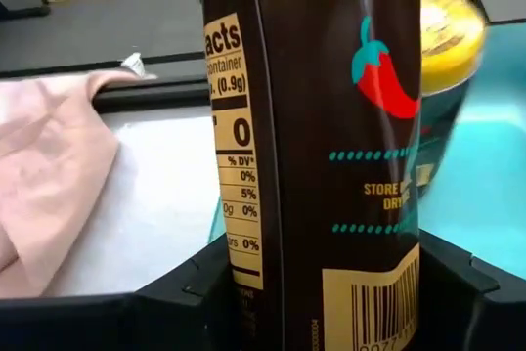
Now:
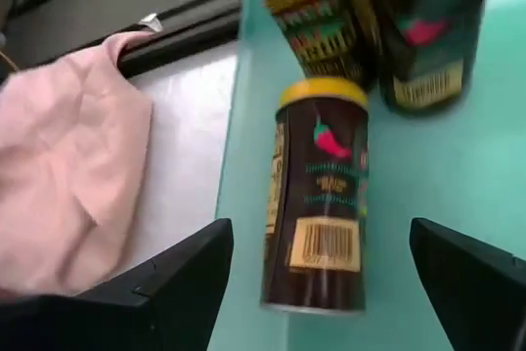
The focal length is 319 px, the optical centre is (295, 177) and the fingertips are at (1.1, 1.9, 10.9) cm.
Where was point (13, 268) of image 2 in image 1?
out of view
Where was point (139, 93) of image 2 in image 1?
[109, 132]
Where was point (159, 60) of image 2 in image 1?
[138, 105]
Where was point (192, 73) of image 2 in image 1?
[168, 125]
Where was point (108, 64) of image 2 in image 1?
[84, 97]
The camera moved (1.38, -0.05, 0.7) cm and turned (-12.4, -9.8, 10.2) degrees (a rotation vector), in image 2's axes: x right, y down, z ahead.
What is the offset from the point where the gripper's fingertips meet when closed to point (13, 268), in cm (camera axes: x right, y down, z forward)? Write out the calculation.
Same point in image 1: out of view, so can't triangulate
Depth ≈ 23.9 cm
Right of the camera ≈ -21.5 cm
Down from the camera ≈ 6.9 cm
Offset = (right, down, depth) − fingertips = (-21.5, 6.9, 23.9) − (1.1, 1.9, 10.9) = (-22.6, 5.0, 13.0) cm
Would closing now pinch that exact spot? no
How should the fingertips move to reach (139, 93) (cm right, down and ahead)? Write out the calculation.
Same point in image 1: (109, 132)
Lens distortion: small
Without the rotation = (109, 132) rotated by (12.4, 9.8, -10.2) degrees = (159, 94)
Parallax in x = 159 − 139 = 20 px
Pixels from centre = 159 − 295 = -136 px
Depth = (focal length × move right − pixels from centre × move ahead) / parallax = (319 × 1.38 − (-136) × 0.7) / 20 = (440.22 − (-95.2)) / 20 = 535.42 / 20 = 26.8 cm
Right of the camera = (x − centre x) × depth / focal length = (139 − 295) × 26.8 / 319 = -13.1 cm
Down from the camera = (y − centre y) × depth / focal length = (93 − 177) × 26.8 / 319 = -7.1 cm
Offset = (right, down, depth) − fingertips = (-13.1, -7.1, 26.8) − (1.1, 1.9, 10.9) = (-14.2, -9.0, 15.9) cm
Would closing now pinch that exact spot? no
